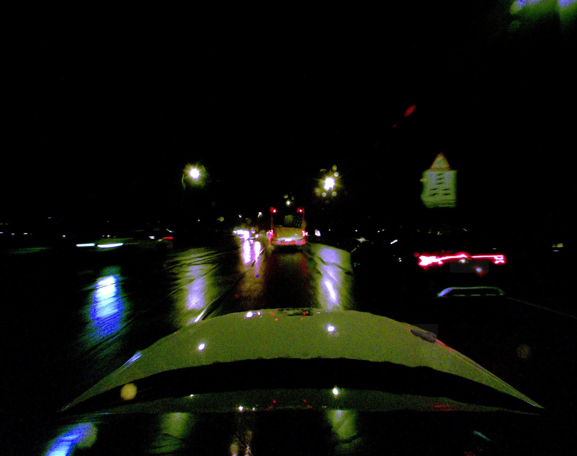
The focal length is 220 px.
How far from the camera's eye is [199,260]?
10.7 metres

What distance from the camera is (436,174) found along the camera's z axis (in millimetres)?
9221

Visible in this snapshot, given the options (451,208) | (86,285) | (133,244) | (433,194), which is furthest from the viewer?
(133,244)

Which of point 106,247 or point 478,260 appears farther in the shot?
point 106,247

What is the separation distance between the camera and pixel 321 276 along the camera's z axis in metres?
6.83

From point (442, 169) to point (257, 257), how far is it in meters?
9.43

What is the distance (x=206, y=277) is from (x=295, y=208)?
30.2 feet

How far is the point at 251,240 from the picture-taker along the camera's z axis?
30102 mm

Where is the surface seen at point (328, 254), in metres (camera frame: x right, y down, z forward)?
(2.12, 1.64, 12.78)

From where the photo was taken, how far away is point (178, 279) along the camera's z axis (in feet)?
22.0

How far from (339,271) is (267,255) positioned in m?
5.83

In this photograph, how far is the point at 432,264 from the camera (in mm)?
3515

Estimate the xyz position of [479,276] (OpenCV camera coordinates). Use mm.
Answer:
(2907, 769, 3356)

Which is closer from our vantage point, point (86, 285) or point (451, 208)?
point (86, 285)

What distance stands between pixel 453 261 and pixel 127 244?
14.1 m

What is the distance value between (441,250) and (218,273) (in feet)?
21.4

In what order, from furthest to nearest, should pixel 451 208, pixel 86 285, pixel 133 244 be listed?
pixel 133 244
pixel 451 208
pixel 86 285

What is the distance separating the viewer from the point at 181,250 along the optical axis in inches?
640

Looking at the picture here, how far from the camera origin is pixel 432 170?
9.25m

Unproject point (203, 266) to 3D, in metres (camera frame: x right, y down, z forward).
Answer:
(-3.67, 1.63, 8.93)

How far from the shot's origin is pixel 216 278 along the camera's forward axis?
22.2 ft

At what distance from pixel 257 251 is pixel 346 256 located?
5.85 m

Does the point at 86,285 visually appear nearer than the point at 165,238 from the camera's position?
Yes
